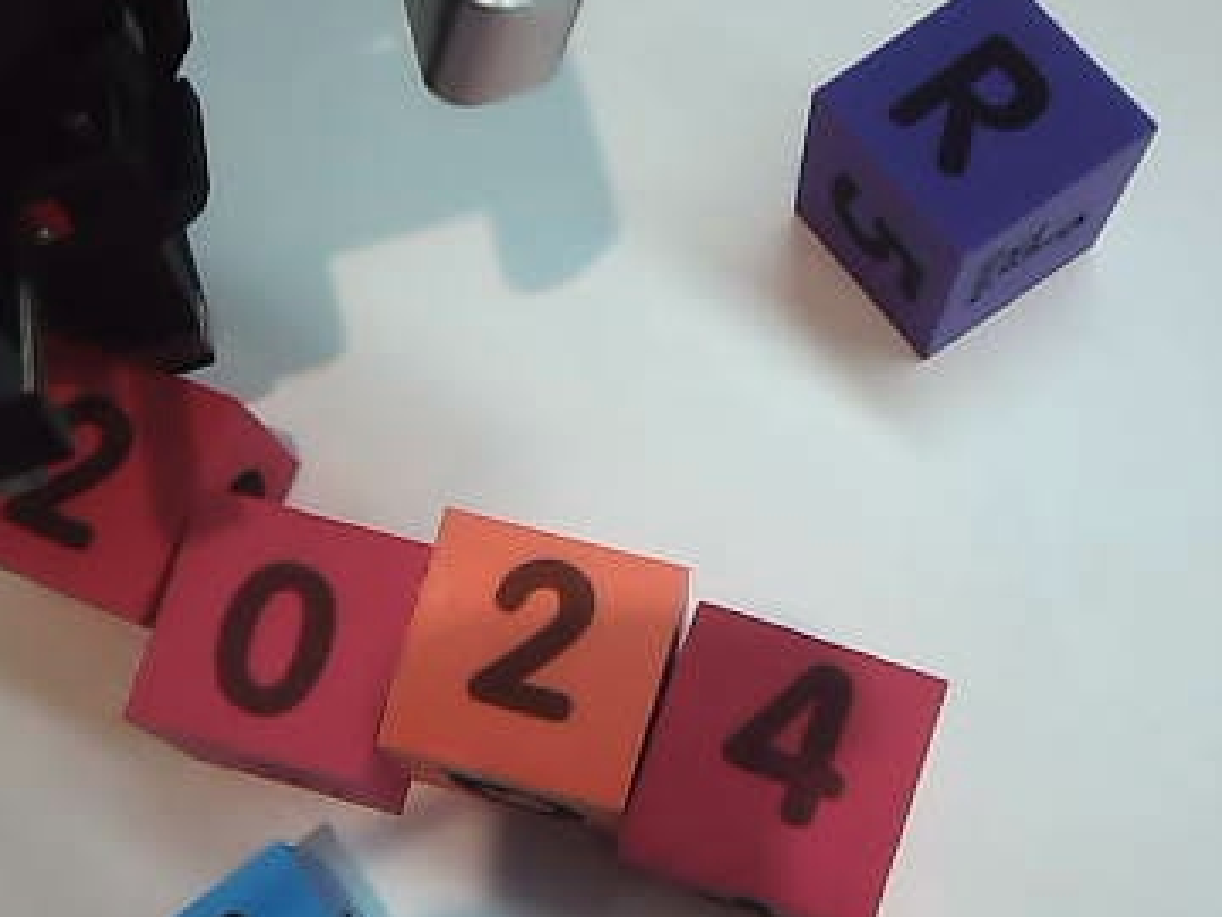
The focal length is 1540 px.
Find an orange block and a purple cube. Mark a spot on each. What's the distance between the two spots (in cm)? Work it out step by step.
Orange block: at (538, 640), depth: about 30.1 cm
Purple cube: at (975, 147), depth: about 32.3 cm
Gap in the image plane: about 13.7 cm
Depth gap = 32.3 - 30.1 = 2.2 cm
Straight-line distance = sqrt(gap in the image plane^2 + depth gap^2) = sqrt(13.7^2 + 2.2^2) = 13.9 cm
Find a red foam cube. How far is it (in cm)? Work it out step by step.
Pixel: (789, 748)
Edge pixels: (739, 902), (822, 643)
Span in the image = sqrt((822 - 739)^2 + (902 - 643)^2) = 272 px
True span: about 5.2 cm
Depth = focal length * true span / span in the image = 1540 * 5.2 / 272 = 29.4 cm
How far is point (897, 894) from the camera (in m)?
0.33
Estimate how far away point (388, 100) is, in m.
0.40
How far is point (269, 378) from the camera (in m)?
0.38
